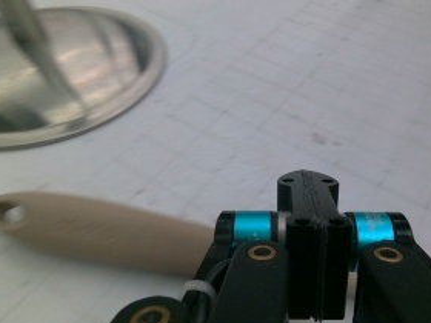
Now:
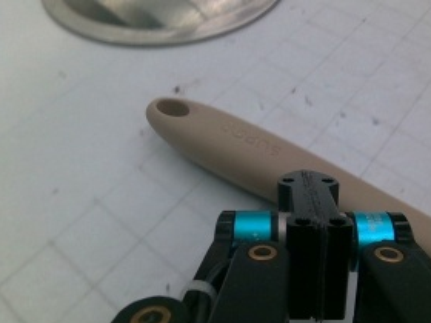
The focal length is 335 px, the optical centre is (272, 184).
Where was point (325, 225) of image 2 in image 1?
on the gripper
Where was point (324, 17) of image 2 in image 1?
[186, 110]
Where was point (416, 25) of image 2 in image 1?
[272, 114]
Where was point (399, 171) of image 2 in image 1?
hidden
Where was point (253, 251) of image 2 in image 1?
on the gripper
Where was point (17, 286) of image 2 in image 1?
out of view
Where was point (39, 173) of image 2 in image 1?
out of view
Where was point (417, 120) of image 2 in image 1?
hidden
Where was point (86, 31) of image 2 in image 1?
out of view
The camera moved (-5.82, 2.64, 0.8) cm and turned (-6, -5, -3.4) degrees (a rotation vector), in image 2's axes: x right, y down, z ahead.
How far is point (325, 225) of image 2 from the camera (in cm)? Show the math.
Match in image 1: it moves with the camera, so can't triangulate
Estimated depth ≈ 7.1 cm
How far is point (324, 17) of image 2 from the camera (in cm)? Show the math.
Match in image 1: (186, 110)
Lens distortion: small
Corrected for the turn = (186, 110) rotated by (6, 5, 3.4) degrees = (220, 70)
Shift in x = 220 - 324 = -104 px
Pixels from centre = 220 - 272 = -52 px
Depth = (focal length · move right - pixels from centre · move ahead) / shift = (335 · (-5.82) - (-52) · 0.8) / (-104) = (-1949.7 - (-41.6)) / (-104) = -1908.1 / (-104) = 18.3 cm
